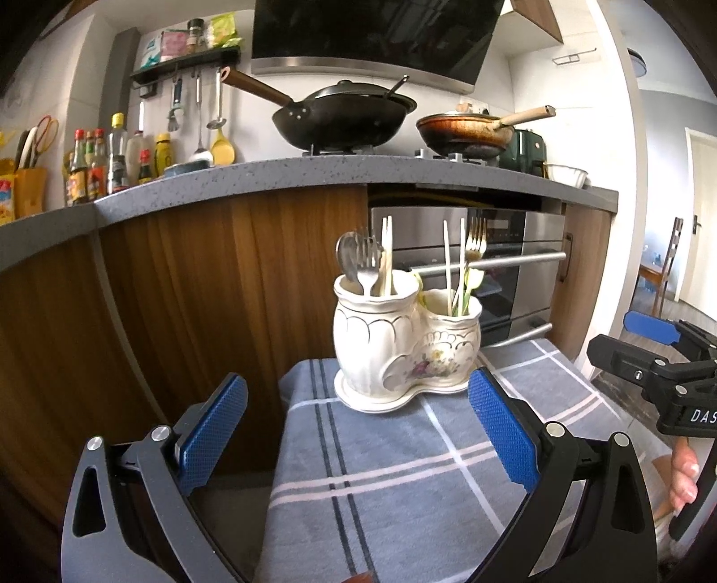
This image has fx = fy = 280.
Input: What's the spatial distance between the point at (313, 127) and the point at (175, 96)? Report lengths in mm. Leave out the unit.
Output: 569
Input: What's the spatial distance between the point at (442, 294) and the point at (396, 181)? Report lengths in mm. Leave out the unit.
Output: 191
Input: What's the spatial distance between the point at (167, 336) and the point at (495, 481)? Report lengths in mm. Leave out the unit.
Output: 516
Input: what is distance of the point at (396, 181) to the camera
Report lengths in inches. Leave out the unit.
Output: 15.6
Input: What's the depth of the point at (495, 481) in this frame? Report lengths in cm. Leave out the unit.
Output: 20.1
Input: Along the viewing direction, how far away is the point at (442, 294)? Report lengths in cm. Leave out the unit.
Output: 33.7
